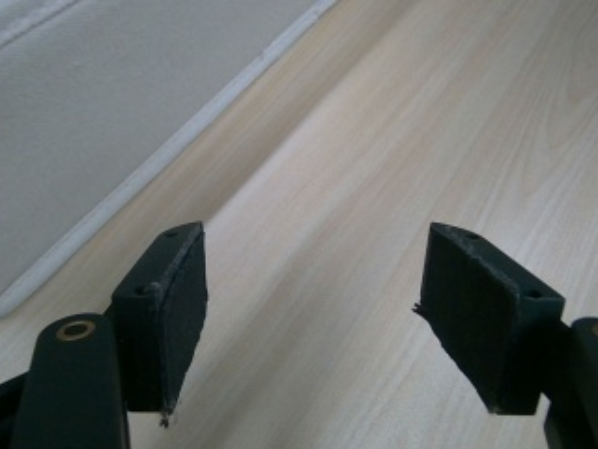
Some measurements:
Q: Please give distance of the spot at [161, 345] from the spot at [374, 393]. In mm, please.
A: 123
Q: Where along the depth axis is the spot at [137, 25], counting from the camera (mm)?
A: 130
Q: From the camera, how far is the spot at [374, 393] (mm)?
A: 168
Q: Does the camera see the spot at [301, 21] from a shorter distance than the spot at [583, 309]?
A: no
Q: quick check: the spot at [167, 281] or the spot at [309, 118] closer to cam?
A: spot at [167, 281]
